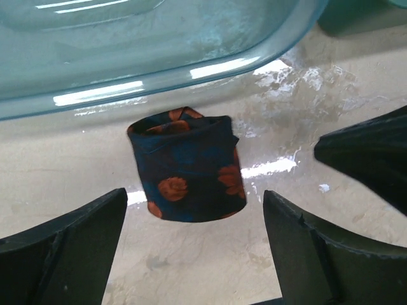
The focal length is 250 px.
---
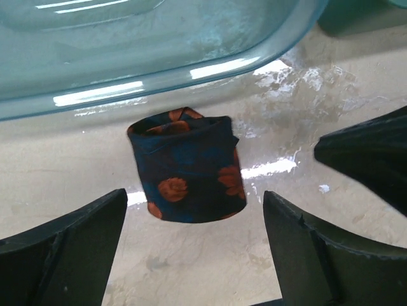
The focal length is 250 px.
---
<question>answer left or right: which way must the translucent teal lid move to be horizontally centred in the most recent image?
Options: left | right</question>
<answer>right</answer>
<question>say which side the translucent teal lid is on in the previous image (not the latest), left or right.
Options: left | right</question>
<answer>left</answer>
